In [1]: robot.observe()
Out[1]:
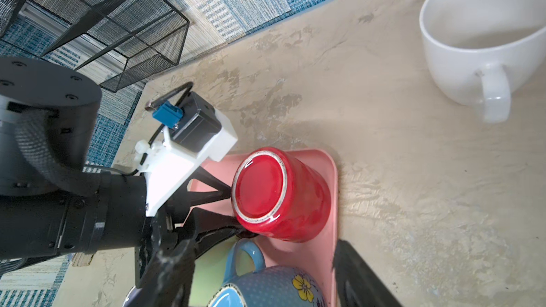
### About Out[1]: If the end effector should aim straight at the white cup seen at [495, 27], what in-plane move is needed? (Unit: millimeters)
right by 222, up by 65

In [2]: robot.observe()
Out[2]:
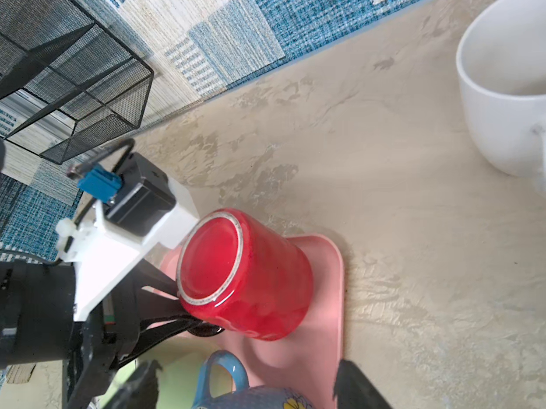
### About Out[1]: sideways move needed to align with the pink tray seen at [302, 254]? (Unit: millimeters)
right by 47

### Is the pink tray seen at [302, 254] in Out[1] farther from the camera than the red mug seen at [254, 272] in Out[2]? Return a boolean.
true

